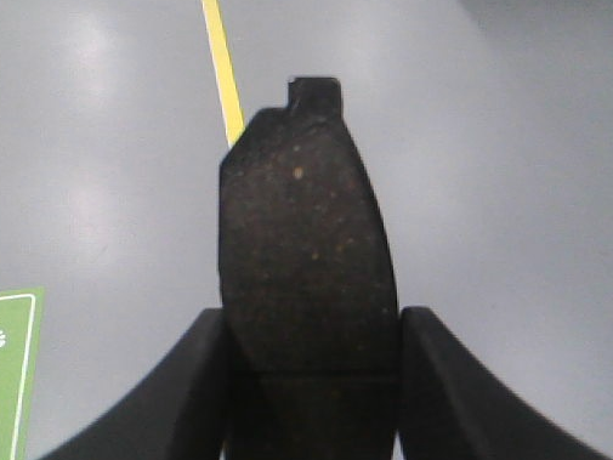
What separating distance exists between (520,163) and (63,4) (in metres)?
1.682

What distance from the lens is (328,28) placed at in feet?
7.113

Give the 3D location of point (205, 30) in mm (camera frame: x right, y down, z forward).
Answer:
(-357, -703, 2089)

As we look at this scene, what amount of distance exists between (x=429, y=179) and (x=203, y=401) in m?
1.599

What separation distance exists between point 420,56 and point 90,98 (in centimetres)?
111.0

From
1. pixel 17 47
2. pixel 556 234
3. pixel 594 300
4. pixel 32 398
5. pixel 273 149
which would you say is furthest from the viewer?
pixel 17 47

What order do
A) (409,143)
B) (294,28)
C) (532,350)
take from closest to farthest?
(532,350) < (409,143) < (294,28)

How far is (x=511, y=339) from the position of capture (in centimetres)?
132.0

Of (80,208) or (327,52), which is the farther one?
(327,52)

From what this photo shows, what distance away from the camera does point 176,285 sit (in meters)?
1.350

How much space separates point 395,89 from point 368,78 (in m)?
0.101

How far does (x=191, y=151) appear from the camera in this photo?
1.658 meters

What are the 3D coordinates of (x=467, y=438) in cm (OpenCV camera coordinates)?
(2.1, 2.7, 8.1)

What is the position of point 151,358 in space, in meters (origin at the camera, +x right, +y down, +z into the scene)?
(-0.311, 0.257, 1.223)

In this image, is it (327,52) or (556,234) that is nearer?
(556,234)

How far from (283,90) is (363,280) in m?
1.824

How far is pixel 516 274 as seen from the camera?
1442mm

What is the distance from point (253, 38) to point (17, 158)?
0.895 metres

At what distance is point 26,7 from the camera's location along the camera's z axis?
212.5cm

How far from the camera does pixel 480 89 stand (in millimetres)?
1968

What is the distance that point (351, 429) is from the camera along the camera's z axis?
12.1 cm

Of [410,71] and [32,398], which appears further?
[410,71]

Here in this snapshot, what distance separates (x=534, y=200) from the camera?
1.622 m
